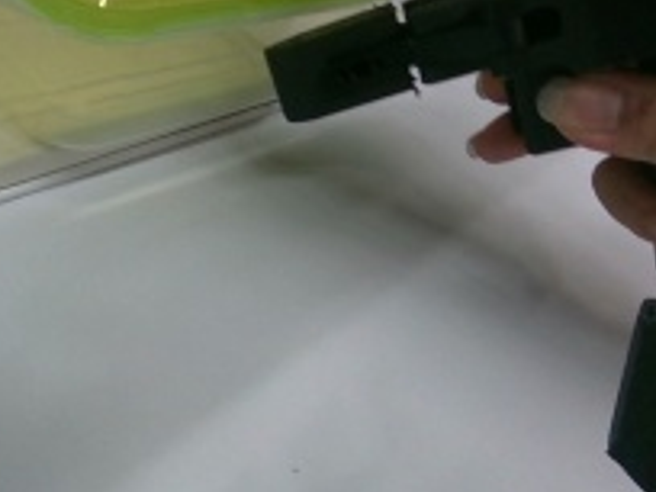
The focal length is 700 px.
distance camera pixel (33, 336)
No need to be exact.

16 centimetres

Tell me whether pixel (455, 313) is closer to the camera than pixel (348, 445).

no

What is the distance between the camera and pixel (438, 426)? No need to be exact.

20 centimetres

Please tell me the depth of pixel (445, 104) as seen from the camera. No need to be exact.

36 centimetres

How far does the camera sit from pixel (91, 413)? No need to be exact.

15 centimetres

